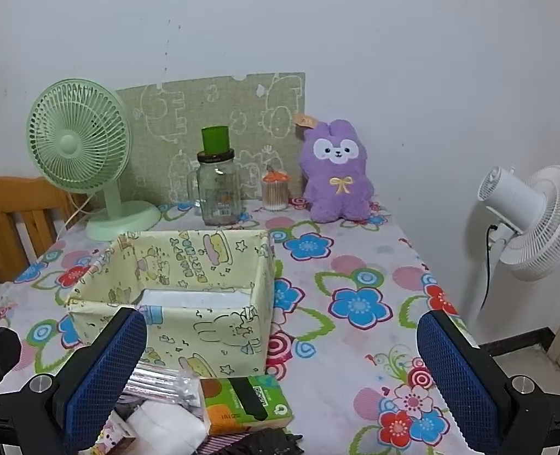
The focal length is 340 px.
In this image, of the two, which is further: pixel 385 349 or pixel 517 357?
pixel 517 357

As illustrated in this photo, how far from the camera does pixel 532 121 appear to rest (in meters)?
0.70

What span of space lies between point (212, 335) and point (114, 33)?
0.69m

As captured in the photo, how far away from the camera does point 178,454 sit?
21.7 centimetres

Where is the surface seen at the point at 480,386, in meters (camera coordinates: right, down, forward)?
(0.051, 0.041, 0.068)

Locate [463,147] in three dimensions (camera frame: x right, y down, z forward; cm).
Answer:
(45.6, -19.6, 73.1)

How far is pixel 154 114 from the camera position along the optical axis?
692mm

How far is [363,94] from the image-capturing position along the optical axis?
684mm

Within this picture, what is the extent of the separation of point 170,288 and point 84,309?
0.17 m

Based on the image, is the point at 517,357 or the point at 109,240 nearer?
the point at 109,240

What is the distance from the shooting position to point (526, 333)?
104.7 centimetres

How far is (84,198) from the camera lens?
0.75 m

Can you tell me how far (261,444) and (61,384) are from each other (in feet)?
0.68

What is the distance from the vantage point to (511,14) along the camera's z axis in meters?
0.57

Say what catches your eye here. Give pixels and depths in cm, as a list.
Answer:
- white floor fan [532,219]: 59.9 cm
- yellow cartoon-print box [196,328]: 27.8 cm
- white cloth wad [160,441]: 22.2 cm
- orange-green tissue pack [244,403]: 25.5 cm

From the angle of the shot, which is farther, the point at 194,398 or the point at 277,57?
the point at 277,57

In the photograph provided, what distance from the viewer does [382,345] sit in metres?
0.35

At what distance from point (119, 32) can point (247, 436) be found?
78.2 cm
